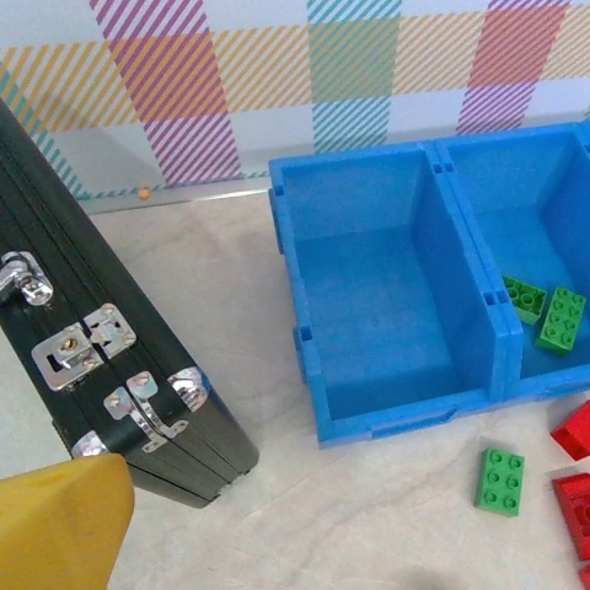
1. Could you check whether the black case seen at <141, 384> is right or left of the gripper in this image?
left
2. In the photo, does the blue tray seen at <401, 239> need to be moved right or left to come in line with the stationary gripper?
left
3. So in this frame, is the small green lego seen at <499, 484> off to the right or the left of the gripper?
right
